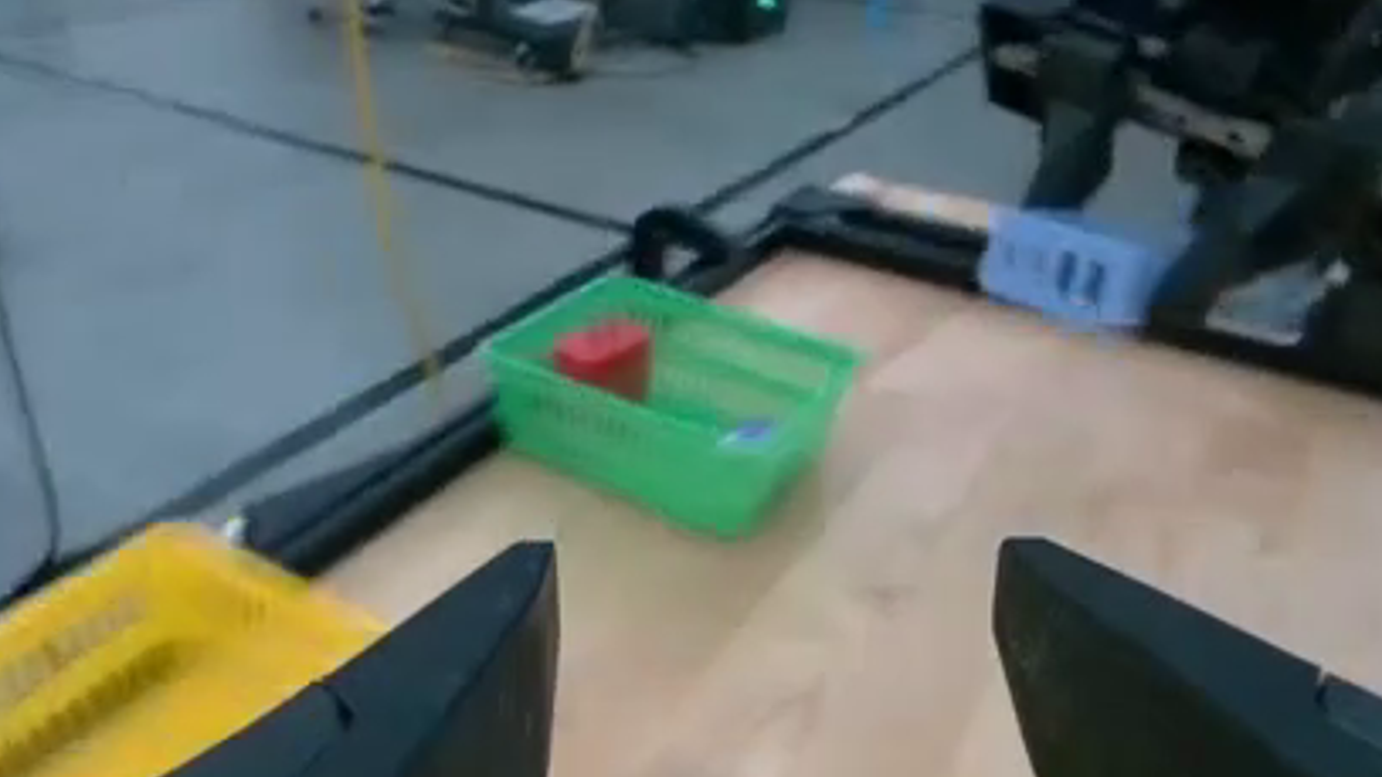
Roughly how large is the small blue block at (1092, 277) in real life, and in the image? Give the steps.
Physical size ≈ 5.3 cm
Opposite edges: (988, 238), (1150, 299)
Size in pixels = √((1150 − 988)² + (299 − 238)²) = 173 px
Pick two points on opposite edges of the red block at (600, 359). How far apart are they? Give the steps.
Physical size ≈ 4.7 cm
Opposite edges: (555, 359), (650, 359)
Size in pixels = 650 − 555 = 95 px
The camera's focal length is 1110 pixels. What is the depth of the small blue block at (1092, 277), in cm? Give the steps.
Distance from the camera = focal length × physical size ÷ size in pixels = 1110 × 5.3 ÷ 173 = 34.0 cm
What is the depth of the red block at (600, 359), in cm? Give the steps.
Distance from the camera = focal length × physical size ÷ size in pixels = 1110 × 4.7 ÷ 95 = 54.9 cm
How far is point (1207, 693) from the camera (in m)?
0.072
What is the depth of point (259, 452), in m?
2.016
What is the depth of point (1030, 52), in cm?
40.5
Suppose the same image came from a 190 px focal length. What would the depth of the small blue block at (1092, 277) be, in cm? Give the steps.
Distance from the camera = focal length × physical size ÷ size in pixels = 190 × 5.3 ÷ 173 = 5.8 cm
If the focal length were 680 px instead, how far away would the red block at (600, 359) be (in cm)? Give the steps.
Distance from the camera = focal length × physical size ÷ size in pixels = 680 × 4.7 ÷ 95 = 33.6 cm
